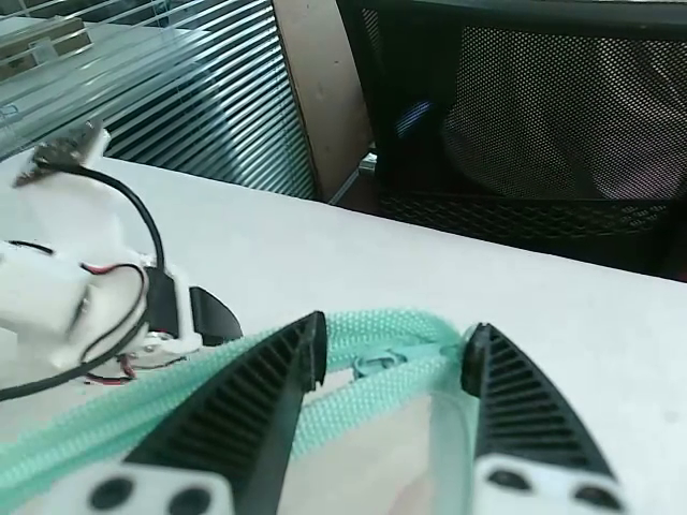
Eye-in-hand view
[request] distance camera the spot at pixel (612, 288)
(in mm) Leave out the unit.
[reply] 327
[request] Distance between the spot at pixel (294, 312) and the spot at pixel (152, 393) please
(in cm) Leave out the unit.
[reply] 21.1
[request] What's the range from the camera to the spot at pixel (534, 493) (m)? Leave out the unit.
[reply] 0.072
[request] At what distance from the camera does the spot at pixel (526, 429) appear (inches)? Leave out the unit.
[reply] 3.4
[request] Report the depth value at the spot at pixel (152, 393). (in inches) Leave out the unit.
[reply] 4.5
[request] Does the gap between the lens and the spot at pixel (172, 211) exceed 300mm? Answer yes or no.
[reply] Yes.
